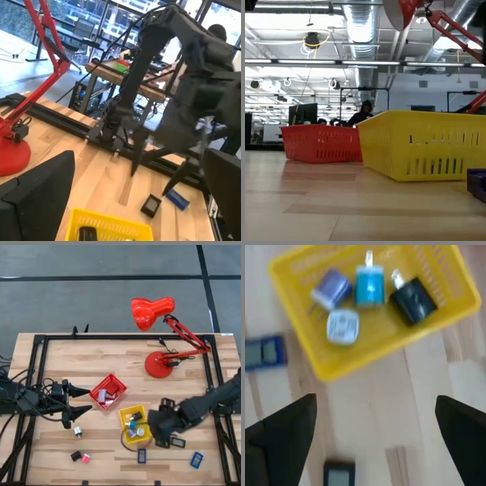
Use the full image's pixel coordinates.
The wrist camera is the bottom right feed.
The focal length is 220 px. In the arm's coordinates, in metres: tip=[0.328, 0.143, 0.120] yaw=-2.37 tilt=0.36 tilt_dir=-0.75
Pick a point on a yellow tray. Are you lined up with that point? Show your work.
Yellow tray: pixel (374, 330)
Where the gripper would land: (368, 383)
Gap right in the picture ≈ 0.006 m
Gap up in the picture ≈ 0.058 m
Picture right, in the arm's axes = (cos(yaw), sin(yaw)) = (cos(-2.37), sin(-2.37)) = (-0.717, -0.697)
Picture up, in the arm's axes = (-sin(yaw), cos(yaw)) = (0.697, -0.717)
Move = gap right × picture right + gap up × picture up = 0.006 × (-0.717, -0.697) + 0.058 × (0.697, -0.717) = (0.036, -0.046) m
Target = tip + move = (0.328, 0.143) + (0.036, -0.046) = (0.364, 0.097) m
Distance to move = √(0.036² + (-0.046)²) = 0.058 m
Lined up (within 0.02 m)? 0.058 ≥ 0.02, so no
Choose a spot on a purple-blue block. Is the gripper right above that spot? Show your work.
Purple-blue block: pixel (332, 288)
Where the gripper would land: (368, 383)
Gap right in the picture ≈ -0.037 m
Gap up in the picture ≈ 0.094 m
Picture right, in the arm's axes = (cos(yaw), sin(yaw)) = (cos(-2.37), sin(-2.37)) = (-0.717, -0.697)
Picture up, in the arm's axes = (-sin(yaw), cos(yaw)) = (0.697, -0.717)
Move = gap right × picture right + gap up × picture up = -0.037 × (-0.717, -0.697) + 0.094 × (0.697, -0.717) = (0.092, -0.042) m
Target = tip + move = (0.328, 0.143) + (0.092, -0.042) = (0.420, 0.101) m
Distance to move = √(0.092² + (-0.042)²) = 0.101 m
Lined up (within 0.02 m)? 0.101 ≥ 0.02, so no
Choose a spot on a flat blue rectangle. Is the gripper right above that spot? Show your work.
Flat blue rectangle: pixel (255, 351)
Where the gripper would land: (368, 383)
Gap right in the picture ≈ -0.123 m
Gap up in the picture ≈ 0.034 m
Picture right, in the arm's axes = (cos(yaw), sin(yaw)) = (cos(-2.37), sin(-2.37)) = (-0.717, -0.697)
Picture up, in the arm's axes = (-sin(yaw), cos(yaw)) = (0.697, -0.717)
Move = gap right × picture right + gap up × picture up = -0.123 × (-0.717, -0.697) + 0.034 × (0.697, -0.717) = (0.112, 0.061) m
Target = tip + move = (0.328, 0.143) + (0.112, 0.061) = (0.440, 0.204) m
Distance to move = √(0.112² + 0.061²) = 0.128 m
Lined up (within 0.02 m)? 0.128 ≥ 0.02, so no
